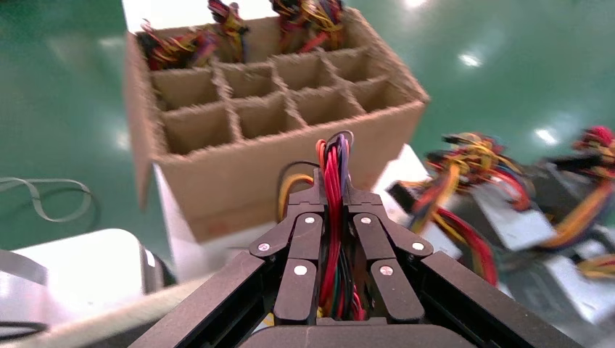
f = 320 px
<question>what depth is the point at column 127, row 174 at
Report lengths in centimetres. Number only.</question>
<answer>145</answer>
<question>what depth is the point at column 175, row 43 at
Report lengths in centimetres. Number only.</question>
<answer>48</answer>
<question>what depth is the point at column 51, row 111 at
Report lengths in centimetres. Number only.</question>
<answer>158</answer>
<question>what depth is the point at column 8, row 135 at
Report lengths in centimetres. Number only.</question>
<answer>148</answer>
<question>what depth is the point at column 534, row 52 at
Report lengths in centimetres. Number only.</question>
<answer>234</answer>
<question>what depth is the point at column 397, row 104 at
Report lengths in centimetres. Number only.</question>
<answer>53</answer>
